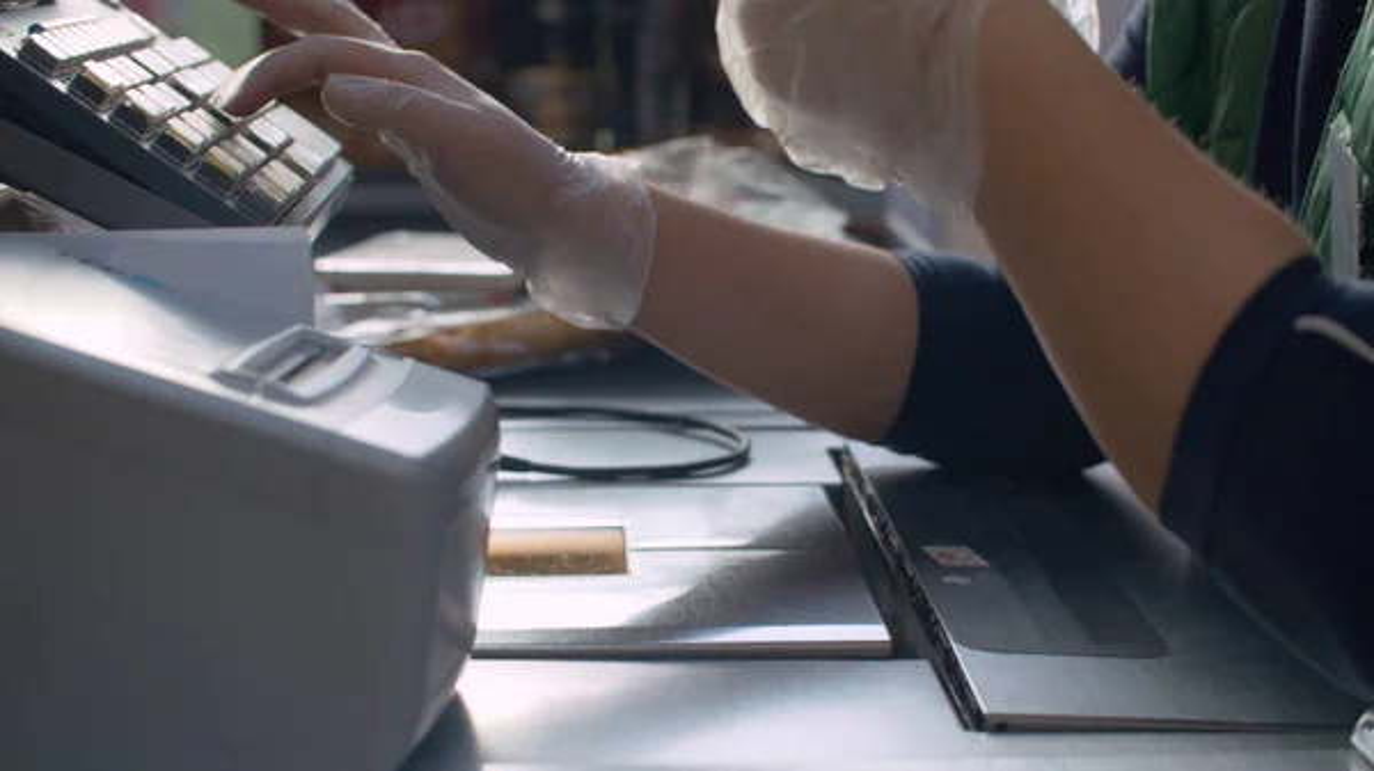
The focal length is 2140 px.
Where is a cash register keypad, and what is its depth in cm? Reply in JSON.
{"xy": [182, 110], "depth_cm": 100.9}
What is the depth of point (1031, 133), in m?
0.93
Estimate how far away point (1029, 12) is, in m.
0.95
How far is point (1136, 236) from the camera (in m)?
0.90
